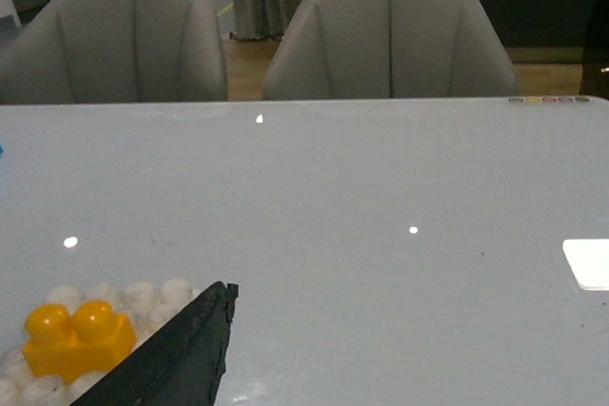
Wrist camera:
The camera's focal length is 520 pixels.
To grasp the yellow block near (76, 339), the gripper must open about 0.047 m.
From the lens, the yellow block near (76, 339) is about 0.365 m away.
